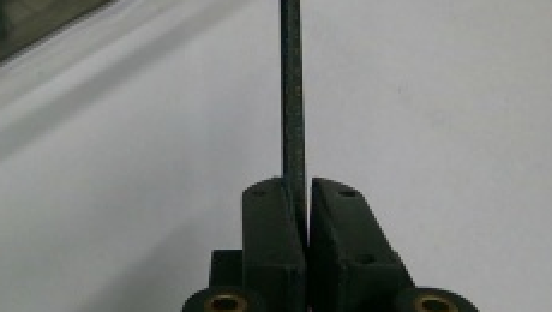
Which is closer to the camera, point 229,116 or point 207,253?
point 207,253

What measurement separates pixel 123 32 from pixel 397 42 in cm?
10.4

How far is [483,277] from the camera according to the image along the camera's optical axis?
16.0 centimetres

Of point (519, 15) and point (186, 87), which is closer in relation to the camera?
point (186, 87)

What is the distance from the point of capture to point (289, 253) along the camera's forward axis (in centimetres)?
8.1

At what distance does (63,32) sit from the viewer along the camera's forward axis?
0.184m

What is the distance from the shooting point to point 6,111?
6.42 inches

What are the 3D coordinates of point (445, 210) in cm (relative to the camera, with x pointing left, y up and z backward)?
(-5.5, -1.8, -17.0)

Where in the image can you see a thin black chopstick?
(294, 82)

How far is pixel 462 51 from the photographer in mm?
212

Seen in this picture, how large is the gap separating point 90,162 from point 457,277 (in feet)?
0.387

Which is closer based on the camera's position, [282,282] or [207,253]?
[282,282]

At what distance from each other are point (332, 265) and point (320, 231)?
0.011 meters

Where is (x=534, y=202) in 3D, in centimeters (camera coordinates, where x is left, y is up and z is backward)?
(-8.6, -1.6, -17.8)

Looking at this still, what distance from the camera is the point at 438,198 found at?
0.173m

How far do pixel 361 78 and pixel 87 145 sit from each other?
0.328 feet

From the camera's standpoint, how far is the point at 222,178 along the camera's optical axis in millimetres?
163

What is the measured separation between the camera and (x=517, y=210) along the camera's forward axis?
0.175 meters
